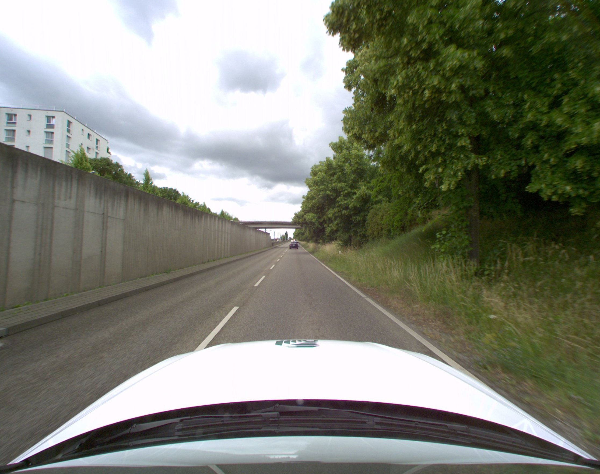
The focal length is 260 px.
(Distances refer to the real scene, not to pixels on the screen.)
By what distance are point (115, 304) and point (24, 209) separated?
2.80m

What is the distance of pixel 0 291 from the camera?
502 cm

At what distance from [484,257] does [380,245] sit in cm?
965

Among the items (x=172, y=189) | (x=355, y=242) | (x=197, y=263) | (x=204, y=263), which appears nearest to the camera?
(x=197, y=263)

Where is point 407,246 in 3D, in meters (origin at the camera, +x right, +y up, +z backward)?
(4.88, -0.43, -12.11)

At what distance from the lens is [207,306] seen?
20.5 feet

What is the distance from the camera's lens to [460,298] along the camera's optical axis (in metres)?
5.08

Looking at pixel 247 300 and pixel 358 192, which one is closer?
pixel 247 300

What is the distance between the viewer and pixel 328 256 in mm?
22737

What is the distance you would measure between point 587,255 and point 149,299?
10.0 meters

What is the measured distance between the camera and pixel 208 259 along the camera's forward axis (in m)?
17.7

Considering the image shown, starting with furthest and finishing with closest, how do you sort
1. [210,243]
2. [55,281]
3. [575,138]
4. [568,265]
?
[210,243] → [55,281] → [568,265] → [575,138]

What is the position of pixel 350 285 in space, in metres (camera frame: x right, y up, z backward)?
(1.77, -1.70, -9.33)

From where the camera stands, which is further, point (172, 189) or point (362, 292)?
point (172, 189)

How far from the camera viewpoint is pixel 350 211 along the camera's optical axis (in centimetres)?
1962

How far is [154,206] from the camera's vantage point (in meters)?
10.8

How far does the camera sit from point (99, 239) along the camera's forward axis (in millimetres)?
7656

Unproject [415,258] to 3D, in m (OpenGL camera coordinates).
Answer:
(4.41, -0.81, -10.11)

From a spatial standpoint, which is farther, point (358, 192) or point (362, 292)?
point (358, 192)

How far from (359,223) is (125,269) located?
1552 cm

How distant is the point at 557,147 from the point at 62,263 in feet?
35.5

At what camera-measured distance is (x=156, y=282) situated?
30.0 ft

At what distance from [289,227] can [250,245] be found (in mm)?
34282
